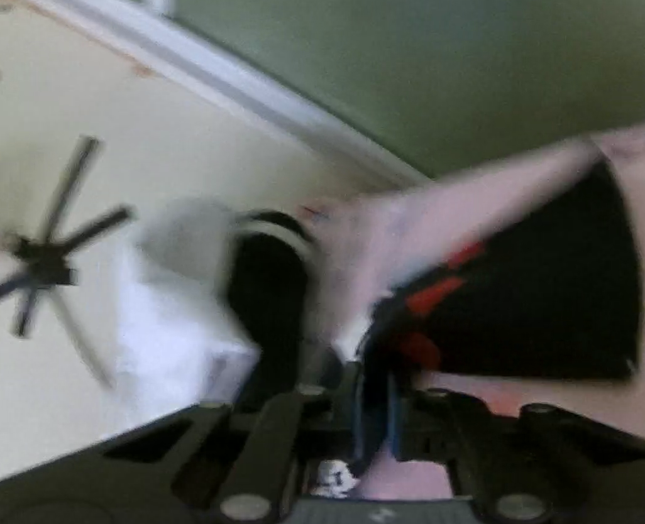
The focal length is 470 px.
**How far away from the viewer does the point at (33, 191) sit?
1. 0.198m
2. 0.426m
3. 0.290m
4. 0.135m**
2

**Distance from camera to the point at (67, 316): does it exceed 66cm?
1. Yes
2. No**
2

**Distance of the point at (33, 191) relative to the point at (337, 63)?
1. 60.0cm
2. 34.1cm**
2

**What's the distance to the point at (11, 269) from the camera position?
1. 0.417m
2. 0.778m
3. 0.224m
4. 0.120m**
1

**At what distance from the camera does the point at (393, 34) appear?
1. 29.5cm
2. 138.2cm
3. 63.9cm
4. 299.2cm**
1

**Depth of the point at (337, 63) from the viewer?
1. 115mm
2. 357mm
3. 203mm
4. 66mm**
2

